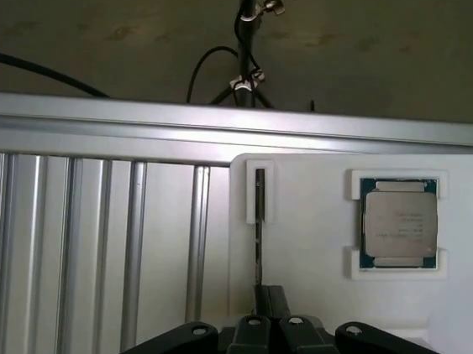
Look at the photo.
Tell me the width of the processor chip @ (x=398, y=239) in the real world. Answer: 4.3 cm
